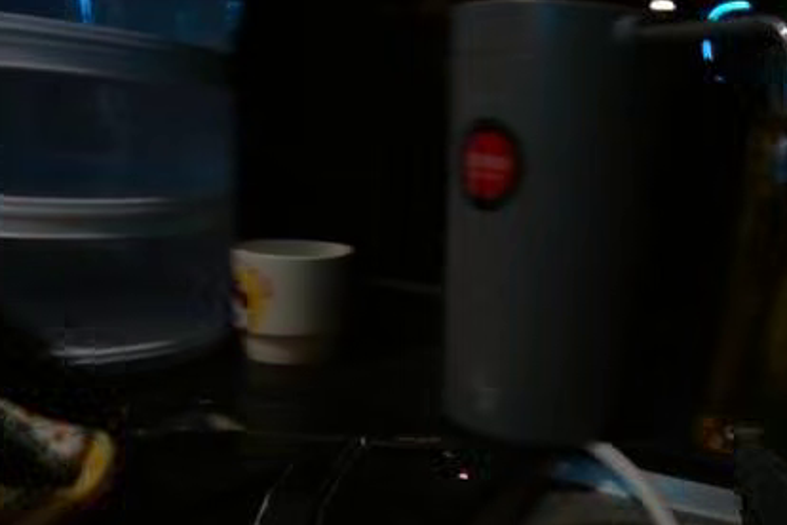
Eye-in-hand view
- Depth estimate for the small white cup at (289,282), please.
- 0.541 meters
- I'm curious how wide the small white cup at (289,282) is.
- 0.077 meters
